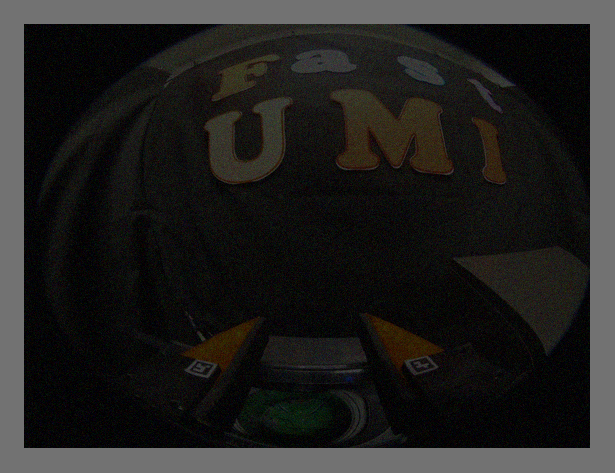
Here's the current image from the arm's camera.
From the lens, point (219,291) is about 72.4cm away.
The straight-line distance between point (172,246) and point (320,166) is 62.5cm.
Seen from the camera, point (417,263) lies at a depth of 52.9cm.
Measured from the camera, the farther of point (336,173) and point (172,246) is point (172,246).
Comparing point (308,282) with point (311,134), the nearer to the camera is point (311,134).
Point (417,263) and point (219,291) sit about 76.4cm from each other.
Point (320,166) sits 49.7cm from the camera.
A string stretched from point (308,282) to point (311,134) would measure 52.2cm.
